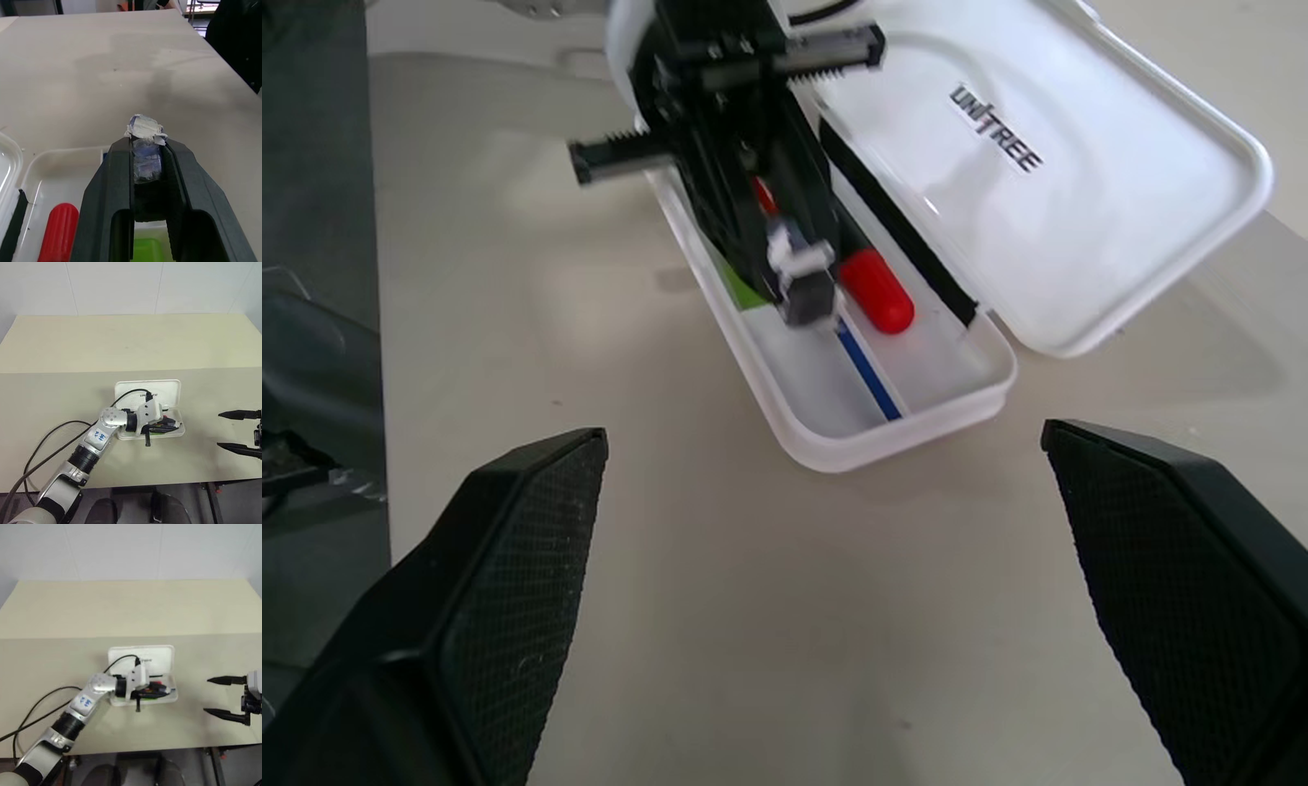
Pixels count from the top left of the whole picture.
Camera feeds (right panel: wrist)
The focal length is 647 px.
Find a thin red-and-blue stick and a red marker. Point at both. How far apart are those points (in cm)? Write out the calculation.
Thin red-and-blue stick: at (867, 375), depth ≈ 23.0 cm
Red marker: at (878, 298), depth ≈ 24.5 cm
Difference in the image plane ≈ 3.0 cm
Depth difference = 24.5 - 23.0 = 1.5 cm
Total distance = sqrt(difference in the image plane^2 + depth difference^2) = sqrt(3.0^2 + 1.5^2) = 3.4 cm
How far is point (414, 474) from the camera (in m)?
0.207
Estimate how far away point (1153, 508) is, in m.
0.075
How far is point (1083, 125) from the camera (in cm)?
22.8
